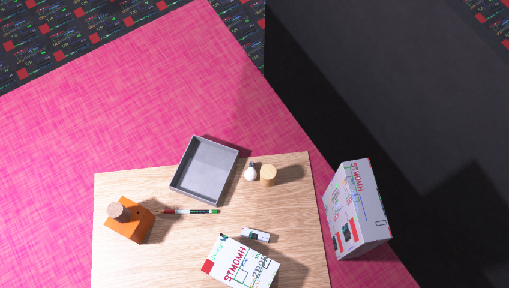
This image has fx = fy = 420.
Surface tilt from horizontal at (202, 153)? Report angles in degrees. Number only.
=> 0
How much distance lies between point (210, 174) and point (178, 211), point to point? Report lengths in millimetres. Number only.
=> 103
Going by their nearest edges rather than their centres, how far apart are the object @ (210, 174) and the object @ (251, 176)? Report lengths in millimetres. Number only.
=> 27
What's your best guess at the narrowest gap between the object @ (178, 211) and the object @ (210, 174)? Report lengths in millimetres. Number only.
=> 5
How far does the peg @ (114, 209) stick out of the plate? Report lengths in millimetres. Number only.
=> 52
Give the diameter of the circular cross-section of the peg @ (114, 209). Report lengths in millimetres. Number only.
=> 29
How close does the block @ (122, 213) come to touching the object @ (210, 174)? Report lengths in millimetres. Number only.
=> 64
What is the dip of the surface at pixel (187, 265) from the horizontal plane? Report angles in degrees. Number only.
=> 0
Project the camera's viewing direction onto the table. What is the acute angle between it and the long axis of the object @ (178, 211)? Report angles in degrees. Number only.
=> 90
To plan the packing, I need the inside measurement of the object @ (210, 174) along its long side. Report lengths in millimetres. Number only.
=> 121
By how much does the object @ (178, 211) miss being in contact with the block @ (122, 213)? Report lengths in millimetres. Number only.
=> 9
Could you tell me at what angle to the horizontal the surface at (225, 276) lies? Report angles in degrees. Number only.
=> 0
